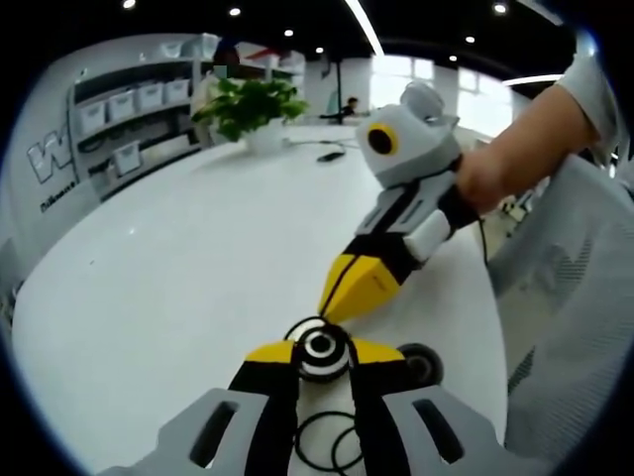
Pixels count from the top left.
<question>Can you estimate how far point (236, 240) is from the wheel at (322, 355)?
A: 36 centimetres
B: 5 centimetres
C: 19 centimetres
D: 10 centimetres</question>
<answer>C</answer>
<question>I'm trying to tell which is farther from the camera, point (352, 133) or point (427, 129).
A: point (352, 133)
B: point (427, 129)</question>
<answer>A</answer>
<question>Of the wheel at (322, 355) and point (486, 204), which sits deeper in the scene?
A: the wheel at (322, 355)
B: point (486, 204)</question>
<answer>B</answer>
